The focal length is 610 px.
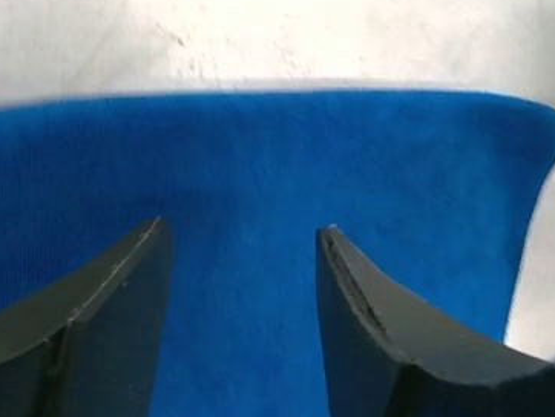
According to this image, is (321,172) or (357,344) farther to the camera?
(321,172)

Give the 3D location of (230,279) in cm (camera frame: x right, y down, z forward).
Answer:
(-1.7, 2.5, 21.5)

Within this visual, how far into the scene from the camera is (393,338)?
81 millimetres

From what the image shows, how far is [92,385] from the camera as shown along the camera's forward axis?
8.8cm

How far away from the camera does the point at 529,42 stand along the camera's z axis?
0.309 meters

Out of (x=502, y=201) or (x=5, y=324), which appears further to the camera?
(x=502, y=201)

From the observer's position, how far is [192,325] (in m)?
0.208

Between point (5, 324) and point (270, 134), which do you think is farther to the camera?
point (270, 134)

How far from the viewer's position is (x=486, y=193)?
0.299m

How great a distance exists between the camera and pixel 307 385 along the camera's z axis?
24.9 centimetres

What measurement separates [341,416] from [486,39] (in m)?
0.233

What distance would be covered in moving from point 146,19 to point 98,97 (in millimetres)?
27

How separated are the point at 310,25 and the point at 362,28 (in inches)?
1.08

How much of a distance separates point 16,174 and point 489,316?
0.257 meters

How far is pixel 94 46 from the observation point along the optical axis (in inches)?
6.55

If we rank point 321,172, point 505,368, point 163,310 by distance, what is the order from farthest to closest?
1. point 321,172
2. point 163,310
3. point 505,368

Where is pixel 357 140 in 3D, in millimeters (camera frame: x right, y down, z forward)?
(32, -27, 238)

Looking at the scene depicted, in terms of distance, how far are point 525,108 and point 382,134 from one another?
95mm

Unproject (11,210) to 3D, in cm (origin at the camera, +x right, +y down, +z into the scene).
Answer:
(-7.1, 0.1, 15.9)

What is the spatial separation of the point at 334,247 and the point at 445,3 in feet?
0.583

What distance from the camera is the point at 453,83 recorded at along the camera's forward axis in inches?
10.86

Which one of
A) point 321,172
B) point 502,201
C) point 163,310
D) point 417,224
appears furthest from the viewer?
point 502,201

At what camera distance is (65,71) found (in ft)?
0.535
